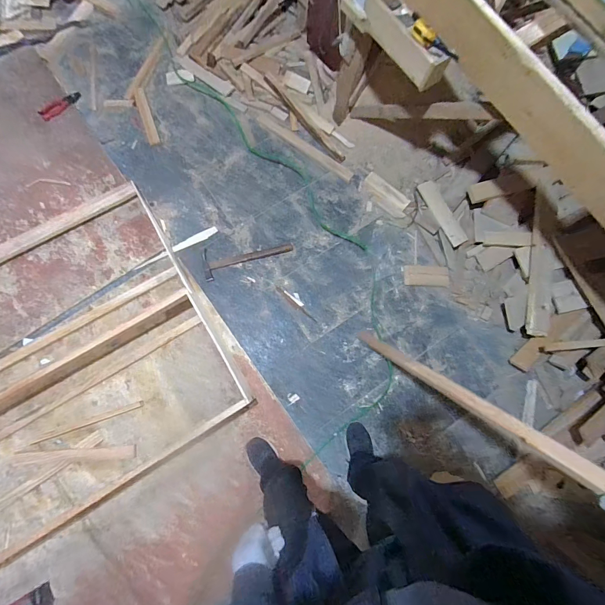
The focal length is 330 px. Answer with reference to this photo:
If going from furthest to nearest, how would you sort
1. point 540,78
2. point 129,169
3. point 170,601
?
point 129,169 > point 170,601 > point 540,78

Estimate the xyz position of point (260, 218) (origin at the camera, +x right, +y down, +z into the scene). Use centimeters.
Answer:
(-18.9, -38.5, 149.8)

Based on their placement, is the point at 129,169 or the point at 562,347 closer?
the point at 562,347

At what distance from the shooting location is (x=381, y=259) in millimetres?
1448

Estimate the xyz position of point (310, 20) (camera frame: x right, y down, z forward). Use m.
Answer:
(0.038, -1.359, 1.584)

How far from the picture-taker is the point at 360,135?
61.95 inches

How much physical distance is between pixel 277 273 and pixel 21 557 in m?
1.43

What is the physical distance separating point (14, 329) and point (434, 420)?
1.77 metres

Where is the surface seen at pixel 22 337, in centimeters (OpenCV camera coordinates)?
(-114.7, 14.4, 134.8)

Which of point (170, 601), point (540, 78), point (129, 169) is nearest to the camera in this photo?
point (540, 78)

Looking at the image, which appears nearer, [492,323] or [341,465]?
[341,465]

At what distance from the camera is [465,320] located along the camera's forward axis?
142.0cm

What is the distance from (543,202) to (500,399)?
829mm

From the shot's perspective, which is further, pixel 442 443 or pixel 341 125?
pixel 341 125

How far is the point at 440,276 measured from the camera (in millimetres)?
1467

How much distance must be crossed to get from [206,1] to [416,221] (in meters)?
1.58

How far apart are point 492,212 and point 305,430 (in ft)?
3.99

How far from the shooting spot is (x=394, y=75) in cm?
133.1

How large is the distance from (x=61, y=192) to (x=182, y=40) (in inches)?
39.16

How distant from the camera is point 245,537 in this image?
60.8 cm

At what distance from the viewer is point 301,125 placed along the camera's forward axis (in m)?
1.61

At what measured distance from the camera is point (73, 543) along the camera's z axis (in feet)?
4.04

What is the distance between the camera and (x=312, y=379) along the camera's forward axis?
1345mm
